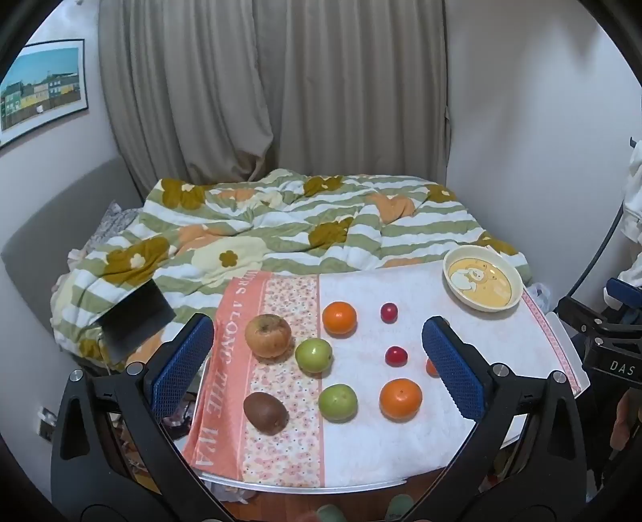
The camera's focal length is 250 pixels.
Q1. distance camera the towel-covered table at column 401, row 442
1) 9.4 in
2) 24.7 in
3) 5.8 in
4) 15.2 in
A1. 1

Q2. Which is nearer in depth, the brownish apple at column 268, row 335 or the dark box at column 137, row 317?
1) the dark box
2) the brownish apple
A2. 2

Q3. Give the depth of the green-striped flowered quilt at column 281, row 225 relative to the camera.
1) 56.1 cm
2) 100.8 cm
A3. 2

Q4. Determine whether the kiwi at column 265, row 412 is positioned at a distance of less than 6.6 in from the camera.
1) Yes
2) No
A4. 2

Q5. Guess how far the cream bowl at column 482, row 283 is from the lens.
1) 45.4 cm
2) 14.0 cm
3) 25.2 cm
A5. 1

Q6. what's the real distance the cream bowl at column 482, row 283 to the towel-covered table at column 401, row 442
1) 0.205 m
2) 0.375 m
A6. 2

